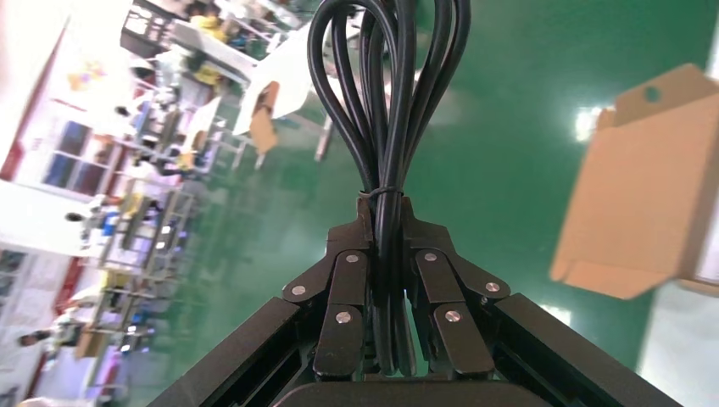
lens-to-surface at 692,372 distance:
418 mm
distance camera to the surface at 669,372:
431 mm
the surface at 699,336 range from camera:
422 mm
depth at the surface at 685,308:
438 mm
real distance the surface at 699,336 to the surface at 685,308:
32 mm
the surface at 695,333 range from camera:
425 mm
